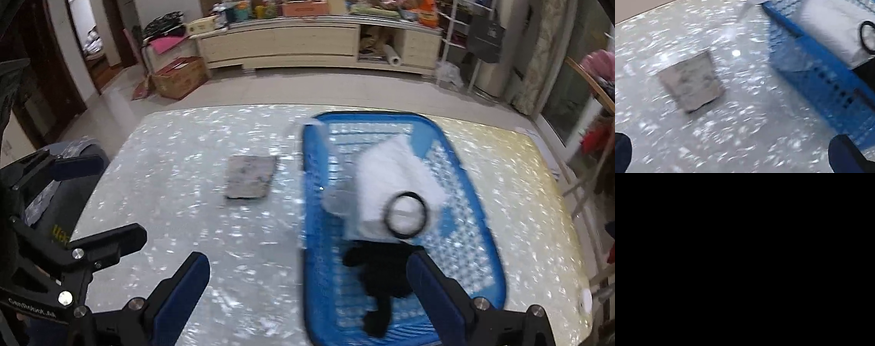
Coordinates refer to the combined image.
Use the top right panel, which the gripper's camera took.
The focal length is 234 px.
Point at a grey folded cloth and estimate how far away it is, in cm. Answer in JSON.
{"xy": [691, 81], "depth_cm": 36.7}
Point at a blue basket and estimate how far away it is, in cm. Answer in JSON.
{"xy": [836, 112], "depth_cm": 28.3}
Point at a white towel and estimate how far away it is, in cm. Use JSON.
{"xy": [833, 29], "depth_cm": 28.8}
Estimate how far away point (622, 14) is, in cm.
118.9
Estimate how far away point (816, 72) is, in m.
0.28
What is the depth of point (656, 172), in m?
0.29
